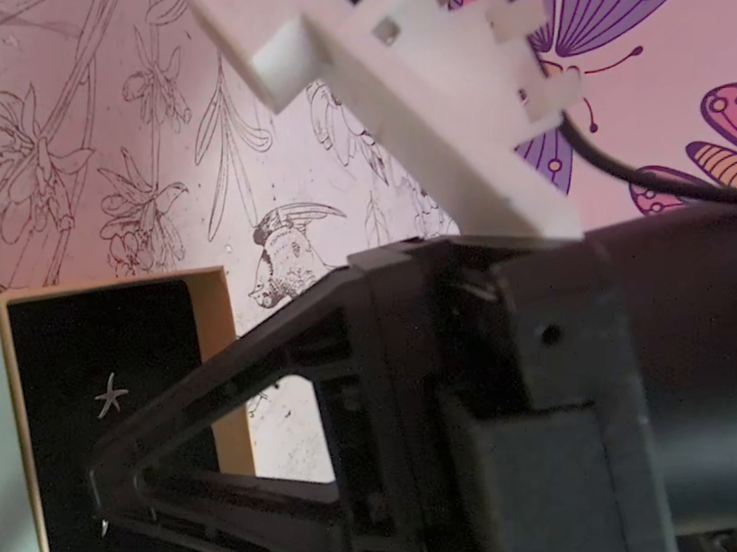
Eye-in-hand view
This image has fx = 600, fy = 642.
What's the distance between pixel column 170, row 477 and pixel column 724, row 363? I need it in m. 0.107 m
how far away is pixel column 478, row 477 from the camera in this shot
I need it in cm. 9.6 cm
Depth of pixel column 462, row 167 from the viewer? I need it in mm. 122 mm
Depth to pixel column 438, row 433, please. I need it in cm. 11.9 cm
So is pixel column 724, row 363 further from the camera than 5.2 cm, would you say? yes
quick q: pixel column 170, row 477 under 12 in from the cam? yes
